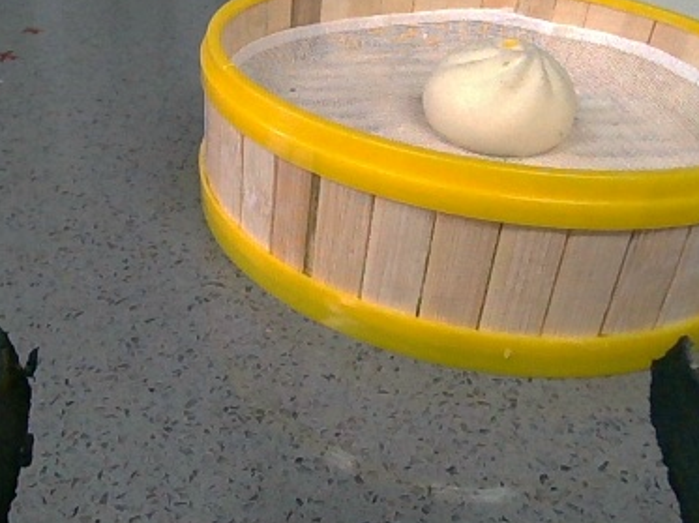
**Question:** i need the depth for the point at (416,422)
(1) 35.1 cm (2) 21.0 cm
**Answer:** 2

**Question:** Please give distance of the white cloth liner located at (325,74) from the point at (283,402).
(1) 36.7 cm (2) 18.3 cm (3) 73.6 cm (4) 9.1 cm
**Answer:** 2

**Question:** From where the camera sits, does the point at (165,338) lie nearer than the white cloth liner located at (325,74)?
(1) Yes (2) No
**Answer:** 1

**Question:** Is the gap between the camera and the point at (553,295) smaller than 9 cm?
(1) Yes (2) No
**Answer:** 2

